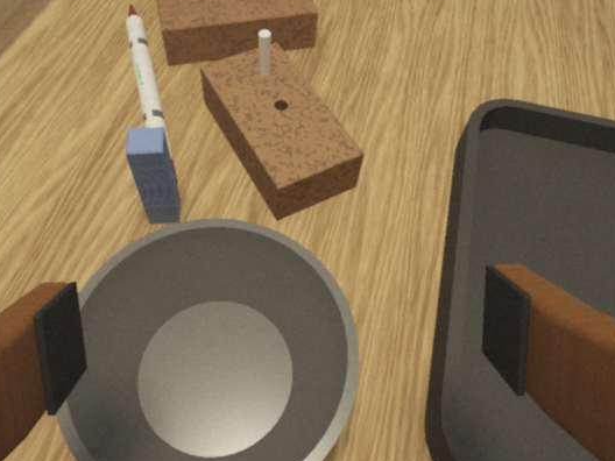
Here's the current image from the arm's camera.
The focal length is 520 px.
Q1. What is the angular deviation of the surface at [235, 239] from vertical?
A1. Roughly 23 deg.

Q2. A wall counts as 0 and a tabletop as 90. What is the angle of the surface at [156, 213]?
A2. Roughly 0 deg.

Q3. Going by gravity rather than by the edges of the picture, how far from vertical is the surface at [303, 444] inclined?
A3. Roughly 26 deg.

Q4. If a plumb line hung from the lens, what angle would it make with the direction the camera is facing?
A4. Roughly 32 deg.

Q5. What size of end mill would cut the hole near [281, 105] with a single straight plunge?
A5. Roughly 0.007 m.

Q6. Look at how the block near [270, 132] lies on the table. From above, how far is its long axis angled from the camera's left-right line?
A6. Roughly 61 deg.

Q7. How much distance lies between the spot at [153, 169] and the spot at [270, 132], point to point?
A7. Roughly 0.061 m.

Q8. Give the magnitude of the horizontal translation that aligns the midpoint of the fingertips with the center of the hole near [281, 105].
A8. Roughly 0.137 m.

